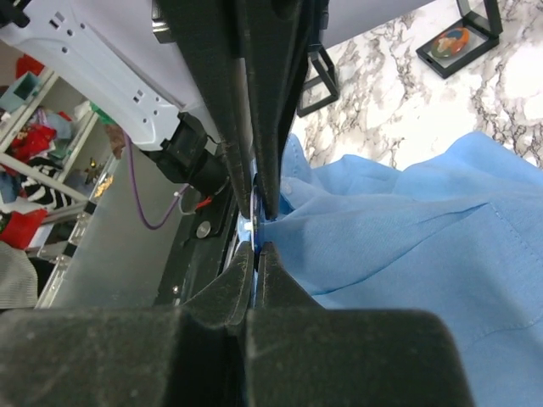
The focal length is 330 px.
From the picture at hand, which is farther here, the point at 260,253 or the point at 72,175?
the point at 72,175

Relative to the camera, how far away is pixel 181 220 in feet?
1.940

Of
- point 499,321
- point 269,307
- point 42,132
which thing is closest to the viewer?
point 269,307

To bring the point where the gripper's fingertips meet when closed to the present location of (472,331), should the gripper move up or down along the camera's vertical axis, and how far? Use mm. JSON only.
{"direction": "down", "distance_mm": 75}

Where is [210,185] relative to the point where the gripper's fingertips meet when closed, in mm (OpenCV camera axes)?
(-95, -52, 386)

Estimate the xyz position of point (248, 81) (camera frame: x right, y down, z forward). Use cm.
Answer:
(-0.8, -4.1, 10.9)

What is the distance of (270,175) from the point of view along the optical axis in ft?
0.419

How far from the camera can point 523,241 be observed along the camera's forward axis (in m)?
0.234

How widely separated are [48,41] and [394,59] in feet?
1.398

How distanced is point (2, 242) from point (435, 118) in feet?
3.579

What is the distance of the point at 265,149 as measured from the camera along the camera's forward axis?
12.2 centimetres

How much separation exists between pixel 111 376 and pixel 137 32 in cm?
78.8

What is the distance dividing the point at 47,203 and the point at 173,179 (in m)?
1.797

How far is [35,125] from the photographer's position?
1.888 m

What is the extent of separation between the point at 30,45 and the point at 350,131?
37.4 cm

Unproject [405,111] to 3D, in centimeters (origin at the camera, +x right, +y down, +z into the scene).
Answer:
(16.6, -11.9, 42.0)

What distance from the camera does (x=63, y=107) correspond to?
2.142 metres

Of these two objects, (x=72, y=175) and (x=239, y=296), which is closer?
(x=239, y=296)

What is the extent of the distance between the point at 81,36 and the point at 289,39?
34.1cm

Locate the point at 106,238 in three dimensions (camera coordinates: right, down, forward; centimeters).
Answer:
(-37.3, 7.4, 73.8)

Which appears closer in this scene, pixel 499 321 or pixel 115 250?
pixel 499 321

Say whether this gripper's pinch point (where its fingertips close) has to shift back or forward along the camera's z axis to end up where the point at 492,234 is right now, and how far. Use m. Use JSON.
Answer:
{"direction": "forward", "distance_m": 0.092}

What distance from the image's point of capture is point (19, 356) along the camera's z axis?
31 millimetres

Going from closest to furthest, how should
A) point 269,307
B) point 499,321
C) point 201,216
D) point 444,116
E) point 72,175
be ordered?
point 269,307, point 499,321, point 444,116, point 201,216, point 72,175

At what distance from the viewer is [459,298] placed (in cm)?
24.9

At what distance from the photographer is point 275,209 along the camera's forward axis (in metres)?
0.138

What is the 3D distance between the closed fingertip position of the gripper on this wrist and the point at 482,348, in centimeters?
20.2
